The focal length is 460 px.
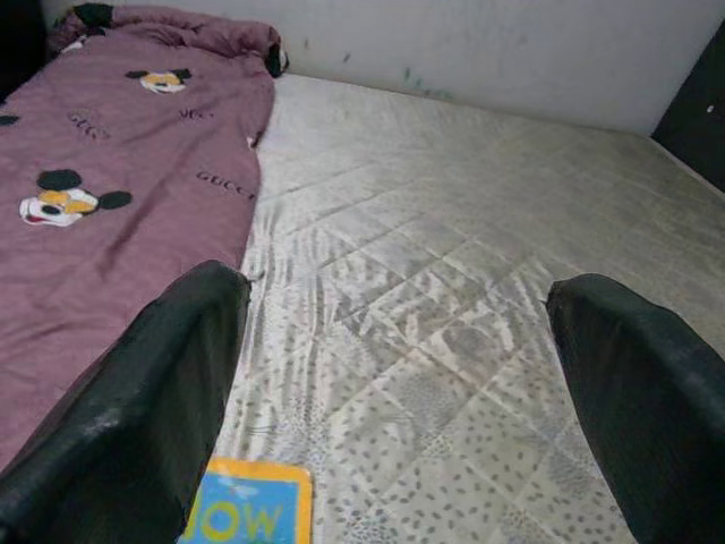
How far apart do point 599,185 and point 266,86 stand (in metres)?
0.844

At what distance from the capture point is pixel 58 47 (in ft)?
3.793

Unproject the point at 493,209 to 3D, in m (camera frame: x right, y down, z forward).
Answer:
(0.262, -0.118, 0.926)

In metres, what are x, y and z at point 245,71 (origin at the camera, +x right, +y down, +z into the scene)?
(-0.287, -0.482, 1.135)

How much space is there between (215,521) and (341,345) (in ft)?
0.798

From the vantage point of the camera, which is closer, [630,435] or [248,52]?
[630,435]

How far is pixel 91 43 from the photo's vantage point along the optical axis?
3.516 feet

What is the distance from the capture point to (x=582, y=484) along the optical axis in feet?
1.618

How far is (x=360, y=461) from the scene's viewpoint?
0.466 m

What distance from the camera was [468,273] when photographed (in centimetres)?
74.2

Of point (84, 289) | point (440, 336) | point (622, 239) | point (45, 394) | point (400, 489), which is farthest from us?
point (622, 239)

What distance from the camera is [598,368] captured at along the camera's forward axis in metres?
0.084

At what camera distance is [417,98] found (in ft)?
4.454

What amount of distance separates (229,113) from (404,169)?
0.380 m

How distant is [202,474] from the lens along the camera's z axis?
0.081m

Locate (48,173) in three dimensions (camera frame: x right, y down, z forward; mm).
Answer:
(-473, -142, 698)

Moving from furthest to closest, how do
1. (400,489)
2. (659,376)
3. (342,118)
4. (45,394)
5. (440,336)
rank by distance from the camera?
1. (342,118)
2. (440,336)
3. (400,489)
4. (45,394)
5. (659,376)

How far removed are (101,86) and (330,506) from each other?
91.5 cm

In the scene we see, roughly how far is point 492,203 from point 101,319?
2.385ft

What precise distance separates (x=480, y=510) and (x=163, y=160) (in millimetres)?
694

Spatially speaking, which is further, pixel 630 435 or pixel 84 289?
pixel 84 289

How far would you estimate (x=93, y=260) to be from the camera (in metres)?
0.565

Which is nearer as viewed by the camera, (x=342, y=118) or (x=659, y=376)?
(x=659, y=376)
